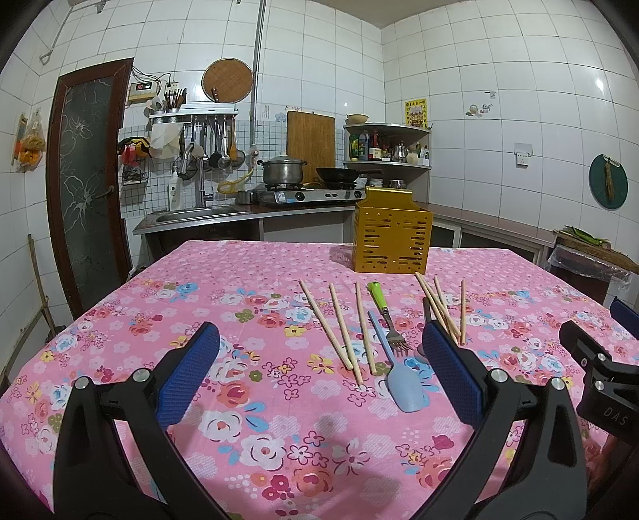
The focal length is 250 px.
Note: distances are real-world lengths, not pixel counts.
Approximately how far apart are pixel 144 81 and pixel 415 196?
2357 millimetres

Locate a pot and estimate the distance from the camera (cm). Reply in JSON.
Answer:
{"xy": [284, 171], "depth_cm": 136.9}

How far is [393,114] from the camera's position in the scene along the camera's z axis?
81.45 inches

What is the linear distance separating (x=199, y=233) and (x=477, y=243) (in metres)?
1.443

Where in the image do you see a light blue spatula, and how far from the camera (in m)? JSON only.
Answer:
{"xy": [401, 379], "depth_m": 0.212}

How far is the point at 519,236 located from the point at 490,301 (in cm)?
87.6

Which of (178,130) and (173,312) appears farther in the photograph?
(178,130)

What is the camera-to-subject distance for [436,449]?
5.16 inches

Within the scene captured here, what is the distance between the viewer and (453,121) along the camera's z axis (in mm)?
1574

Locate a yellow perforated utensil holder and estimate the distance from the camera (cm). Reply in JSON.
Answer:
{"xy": [391, 236], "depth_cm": 46.6}

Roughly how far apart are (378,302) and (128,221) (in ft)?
5.396

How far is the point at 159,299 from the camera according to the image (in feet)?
1.086

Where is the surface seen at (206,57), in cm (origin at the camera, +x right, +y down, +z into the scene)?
(-79.4, -138.4, 117.7)

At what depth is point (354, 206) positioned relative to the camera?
1.462 m

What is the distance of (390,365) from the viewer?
9.35 inches

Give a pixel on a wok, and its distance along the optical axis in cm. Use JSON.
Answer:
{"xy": [338, 173], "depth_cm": 159.0}

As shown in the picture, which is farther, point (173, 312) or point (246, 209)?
point (246, 209)

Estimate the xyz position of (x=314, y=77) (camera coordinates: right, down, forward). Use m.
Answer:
(-0.044, -1.462, 1.657)

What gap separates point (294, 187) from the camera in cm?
143.1

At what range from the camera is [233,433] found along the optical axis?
5.95 inches

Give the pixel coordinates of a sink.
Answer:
(191, 213)

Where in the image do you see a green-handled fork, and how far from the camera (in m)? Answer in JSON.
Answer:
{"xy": [384, 312], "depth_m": 0.337}

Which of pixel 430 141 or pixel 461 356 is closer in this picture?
pixel 461 356
